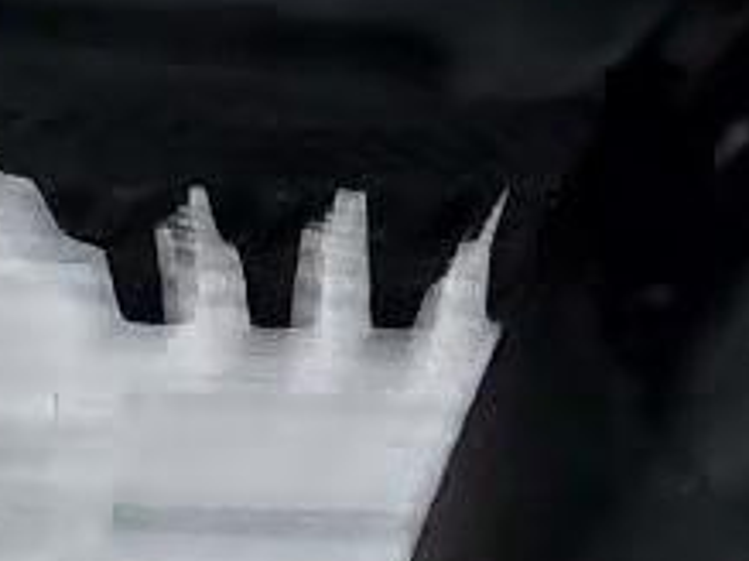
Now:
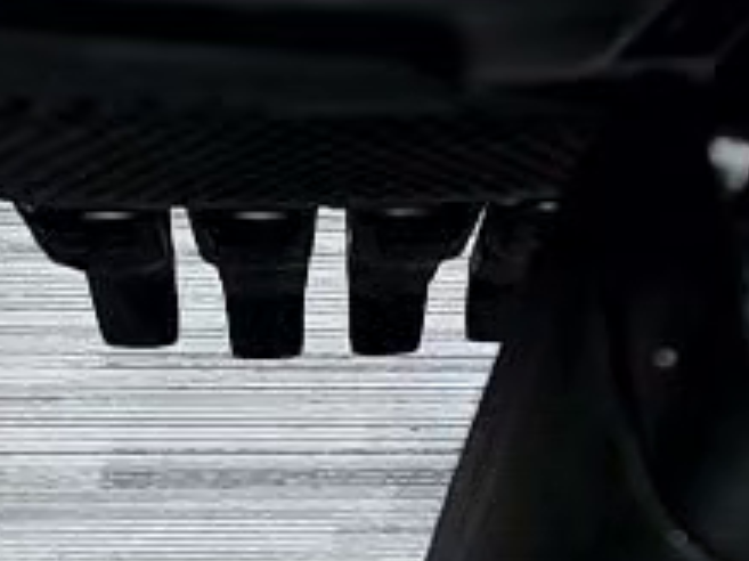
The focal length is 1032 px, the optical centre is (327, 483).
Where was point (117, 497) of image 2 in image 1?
[131, 540]
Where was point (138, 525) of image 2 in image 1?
out of view
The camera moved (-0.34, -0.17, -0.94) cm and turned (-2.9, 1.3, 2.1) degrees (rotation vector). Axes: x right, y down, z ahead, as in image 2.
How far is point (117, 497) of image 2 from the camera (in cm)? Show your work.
Match in image 1: (131, 540)
Lens distortion: small
With the camera's turn undone = (131, 540) rotated by (2.9, -1.3, -2.1) degrees = (108, 495)
Shift in x = 108 - 117 = -9 px, too small to triangulate
Depth by eye ≈ 59.5 cm
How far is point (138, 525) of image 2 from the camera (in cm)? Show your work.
Match in image 1: out of view, so can't triangulate
Depth by eye ≈ 59.3 cm
